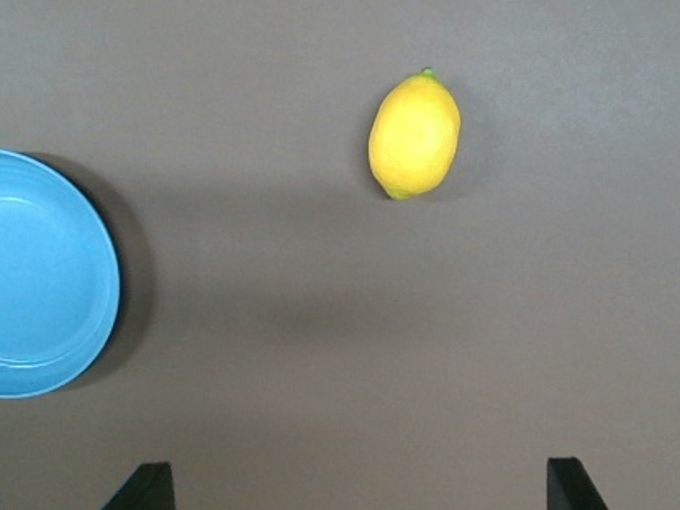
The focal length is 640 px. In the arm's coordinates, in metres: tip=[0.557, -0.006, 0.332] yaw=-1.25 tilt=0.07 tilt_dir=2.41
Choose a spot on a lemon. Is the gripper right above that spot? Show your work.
Lemon: at (412, 145)
Where the gripper would land: (411, 249)
Error right in the image ≈ 0.003 m
Error up in the image ≈ 0.080 m
Image right, in the arm's axes = (cos(yaw), sin(yaw)) = (cos(-1.25), sin(-1.25)) = (0.315, -0.949)
Image up, in the arm's axes = (-sin(yaw), cos(yaw)) = (0.949, 0.315)
Move = error right × image right + error up × image up = 0.003 × (0.315, -0.949) + 0.080 × (0.949, 0.315) = (0.077, 0.022) m
Target = tip + move = (0.557, -0.006) + (0.077, 0.022) = (0.634, 0.016) m
Length of the move = √(0.077² + 0.022²) = 0.080 m
Lined up (within 0.02 m)? 0.080 ≥ 0.02, so no
